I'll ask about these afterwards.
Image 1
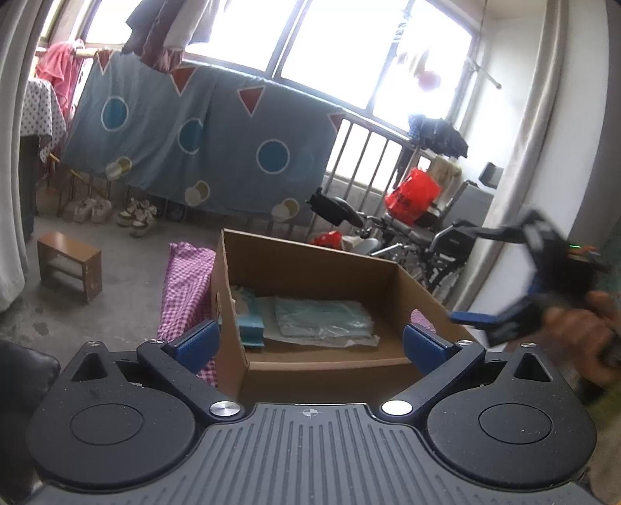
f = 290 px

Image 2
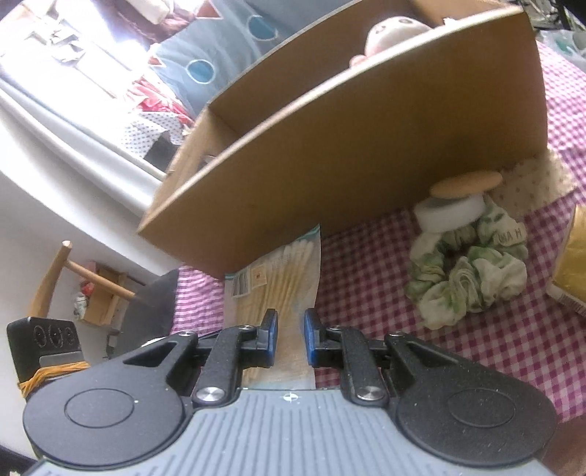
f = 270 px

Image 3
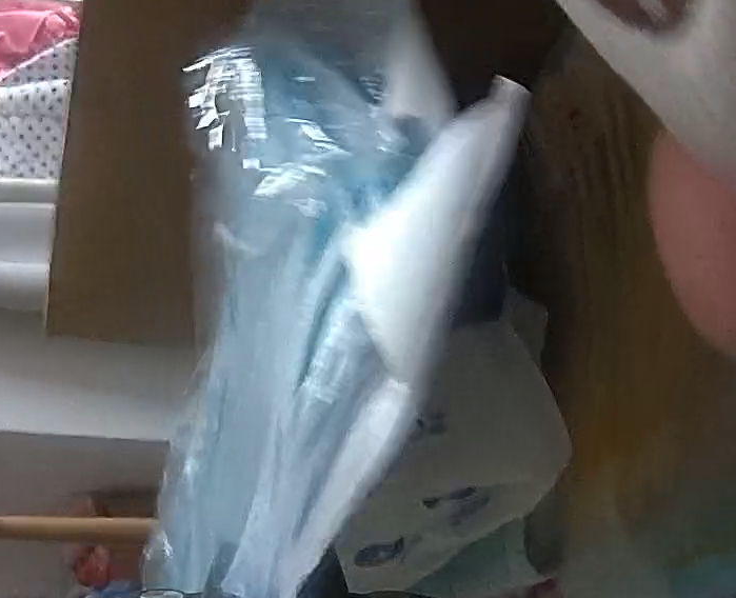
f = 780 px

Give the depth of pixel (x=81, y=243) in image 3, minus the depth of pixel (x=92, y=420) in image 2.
0.19 metres
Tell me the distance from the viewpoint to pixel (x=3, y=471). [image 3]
approximately 1.28 metres
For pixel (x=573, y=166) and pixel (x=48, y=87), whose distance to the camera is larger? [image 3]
pixel (x=48, y=87)
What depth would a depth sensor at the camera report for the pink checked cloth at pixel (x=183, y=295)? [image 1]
approximately 0.41 metres
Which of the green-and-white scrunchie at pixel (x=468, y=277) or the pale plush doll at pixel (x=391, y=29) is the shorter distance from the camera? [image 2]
the green-and-white scrunchie
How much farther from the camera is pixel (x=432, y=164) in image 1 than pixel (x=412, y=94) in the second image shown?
1.88 metres
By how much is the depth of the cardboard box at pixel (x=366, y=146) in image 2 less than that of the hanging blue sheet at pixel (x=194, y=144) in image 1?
1.37 metres
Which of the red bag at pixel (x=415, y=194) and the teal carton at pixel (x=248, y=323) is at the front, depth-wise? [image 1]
the teal carton
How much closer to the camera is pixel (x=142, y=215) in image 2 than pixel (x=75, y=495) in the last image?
0.34 metres
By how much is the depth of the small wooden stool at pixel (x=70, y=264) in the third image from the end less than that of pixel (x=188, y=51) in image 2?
0.57 metres
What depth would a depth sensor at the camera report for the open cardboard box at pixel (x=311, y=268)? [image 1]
approximately 0.52 metres
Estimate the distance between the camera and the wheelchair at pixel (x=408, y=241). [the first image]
approximately 1.45 metres
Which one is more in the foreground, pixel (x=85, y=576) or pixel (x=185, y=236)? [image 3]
pixel (x=185, y=236)
